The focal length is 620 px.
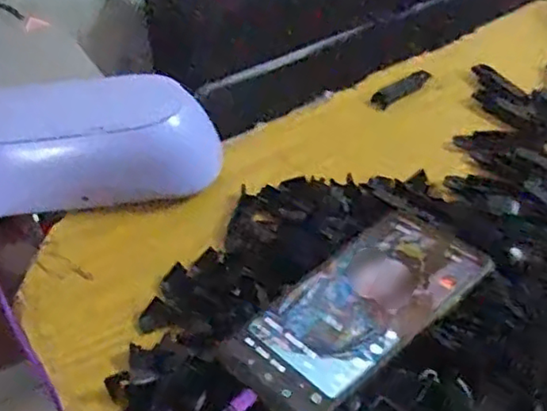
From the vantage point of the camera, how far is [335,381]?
338mm

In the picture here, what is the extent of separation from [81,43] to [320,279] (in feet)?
2.227

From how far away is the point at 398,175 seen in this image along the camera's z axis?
0.517 m

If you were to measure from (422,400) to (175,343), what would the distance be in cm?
15.0

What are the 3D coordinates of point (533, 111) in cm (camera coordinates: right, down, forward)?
(22.0, -7.8, 57.1)

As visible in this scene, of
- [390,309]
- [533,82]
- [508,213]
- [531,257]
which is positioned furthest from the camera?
[533,82]

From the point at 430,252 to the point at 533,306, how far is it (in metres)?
0.066

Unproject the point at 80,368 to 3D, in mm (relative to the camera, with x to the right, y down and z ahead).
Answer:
(-123, 104, 380)

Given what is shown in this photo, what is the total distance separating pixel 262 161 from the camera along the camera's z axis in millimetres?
525

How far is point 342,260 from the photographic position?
1.338ft

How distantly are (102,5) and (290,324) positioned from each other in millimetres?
708

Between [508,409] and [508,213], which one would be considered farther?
[508,213]

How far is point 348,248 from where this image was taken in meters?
0.417

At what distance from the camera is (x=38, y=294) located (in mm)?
422

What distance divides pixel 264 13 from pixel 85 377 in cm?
76.5

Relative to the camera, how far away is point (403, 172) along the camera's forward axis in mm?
518

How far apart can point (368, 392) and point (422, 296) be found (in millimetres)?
74

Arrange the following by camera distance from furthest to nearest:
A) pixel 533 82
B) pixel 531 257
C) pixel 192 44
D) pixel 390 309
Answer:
1. pixel 192 44
2. pixel 533 82
3. pixel 531 257
4. pixel 390 309

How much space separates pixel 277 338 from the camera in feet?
1.189

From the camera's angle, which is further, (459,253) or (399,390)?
(459,253)

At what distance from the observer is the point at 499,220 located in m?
0.462

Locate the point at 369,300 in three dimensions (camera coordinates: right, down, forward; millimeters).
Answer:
(57, 58, 379)

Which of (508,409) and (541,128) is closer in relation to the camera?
(508,409)
